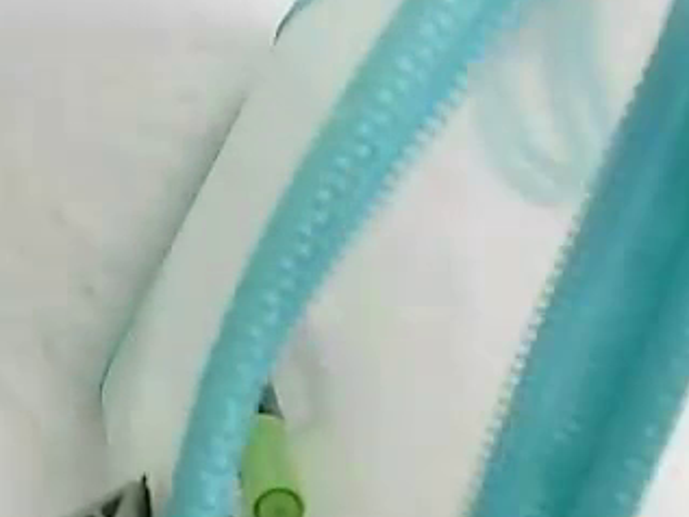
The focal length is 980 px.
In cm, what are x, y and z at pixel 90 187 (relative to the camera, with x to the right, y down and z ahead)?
(-7.9, -2.2, 30.2)

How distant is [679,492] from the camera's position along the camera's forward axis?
0.986 ft

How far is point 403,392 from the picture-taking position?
0.301 metres

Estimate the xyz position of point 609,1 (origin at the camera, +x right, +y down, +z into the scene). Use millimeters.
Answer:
(79, -78, 317)

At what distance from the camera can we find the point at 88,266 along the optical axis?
0.298 m

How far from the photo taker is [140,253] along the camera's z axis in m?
0.299

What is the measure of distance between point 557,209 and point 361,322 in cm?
6.8

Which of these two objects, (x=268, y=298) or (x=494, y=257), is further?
(x=494, y=257)

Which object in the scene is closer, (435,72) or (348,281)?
(435,72)

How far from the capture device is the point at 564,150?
0.314 metres

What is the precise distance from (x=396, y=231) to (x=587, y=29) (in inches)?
3.30

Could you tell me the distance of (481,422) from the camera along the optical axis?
0.300 m

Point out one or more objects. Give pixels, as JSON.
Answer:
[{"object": "pouch", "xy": [381, 155]}]

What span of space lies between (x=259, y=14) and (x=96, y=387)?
0.128 meters

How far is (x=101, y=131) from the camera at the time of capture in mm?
305

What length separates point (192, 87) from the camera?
308 mm
